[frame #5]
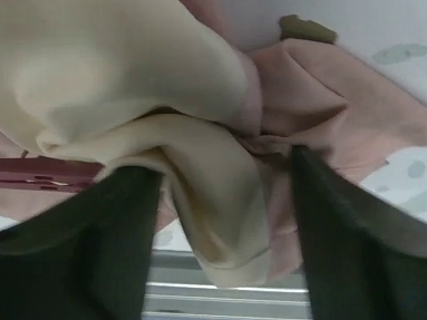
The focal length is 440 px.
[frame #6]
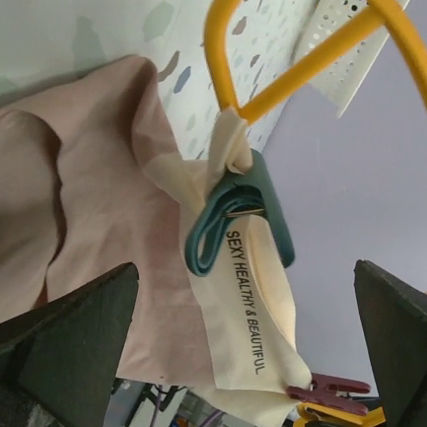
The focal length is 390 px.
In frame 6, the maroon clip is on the right.
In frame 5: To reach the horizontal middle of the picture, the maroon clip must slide right.
